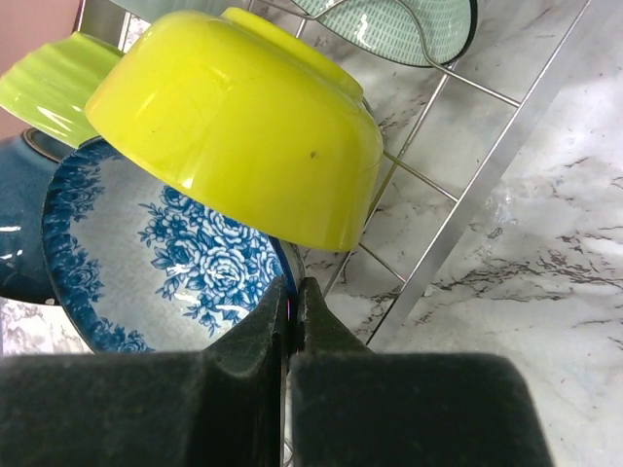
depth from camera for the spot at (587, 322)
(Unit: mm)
160
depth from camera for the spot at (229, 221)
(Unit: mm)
181
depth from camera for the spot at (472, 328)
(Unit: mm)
189
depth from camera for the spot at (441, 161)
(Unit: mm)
195
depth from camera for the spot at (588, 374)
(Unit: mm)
161
